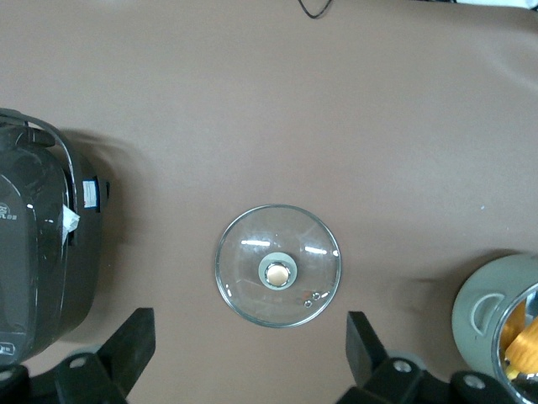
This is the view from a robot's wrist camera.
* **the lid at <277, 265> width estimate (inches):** 9
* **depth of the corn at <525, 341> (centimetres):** 55
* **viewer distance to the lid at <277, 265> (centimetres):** 58
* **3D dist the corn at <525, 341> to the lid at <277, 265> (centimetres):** 44
